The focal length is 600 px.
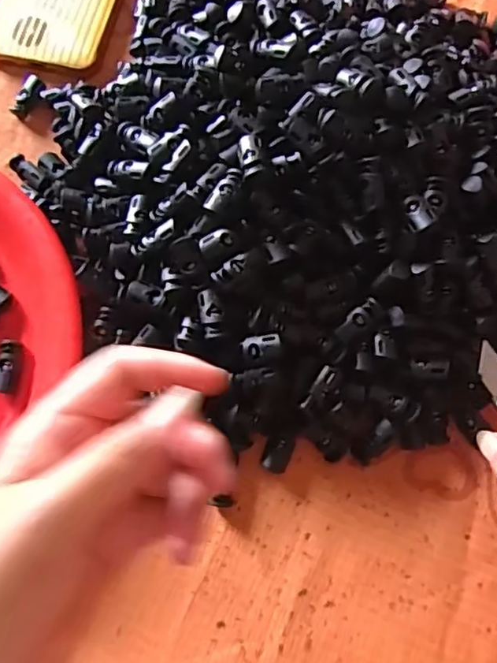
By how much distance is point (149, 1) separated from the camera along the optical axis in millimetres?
388

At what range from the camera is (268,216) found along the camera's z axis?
11.79 inches

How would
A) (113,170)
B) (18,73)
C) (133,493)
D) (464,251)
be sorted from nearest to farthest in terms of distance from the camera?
1. (133,493)
2. (464,251)
3. (113,170)
4. (18,73)

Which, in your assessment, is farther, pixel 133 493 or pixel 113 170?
pixel 113 170

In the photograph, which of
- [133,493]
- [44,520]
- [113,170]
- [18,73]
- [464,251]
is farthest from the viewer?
[18,73]

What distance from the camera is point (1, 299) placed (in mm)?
342

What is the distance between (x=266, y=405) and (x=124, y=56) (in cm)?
24.9

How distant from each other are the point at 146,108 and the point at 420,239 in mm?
169

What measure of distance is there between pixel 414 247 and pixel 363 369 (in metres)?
0.068

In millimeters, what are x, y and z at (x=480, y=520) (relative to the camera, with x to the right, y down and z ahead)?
(120, 97, 314)

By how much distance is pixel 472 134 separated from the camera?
31.4cm

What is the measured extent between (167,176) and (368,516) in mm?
204

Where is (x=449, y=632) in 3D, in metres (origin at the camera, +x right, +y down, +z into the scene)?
(0.098, 0.145, 0.302)

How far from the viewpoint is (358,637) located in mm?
303

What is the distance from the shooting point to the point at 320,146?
0.968 feet

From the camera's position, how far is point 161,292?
310mm

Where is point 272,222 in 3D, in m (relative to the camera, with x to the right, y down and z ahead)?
(0.012, -0.055, 0.300)

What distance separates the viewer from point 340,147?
29.5 cm

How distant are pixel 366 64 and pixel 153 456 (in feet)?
0.748

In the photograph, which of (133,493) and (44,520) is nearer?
(44,520)

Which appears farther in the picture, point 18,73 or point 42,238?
point 18,73

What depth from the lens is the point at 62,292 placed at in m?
0.326

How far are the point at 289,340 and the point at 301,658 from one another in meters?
0.150
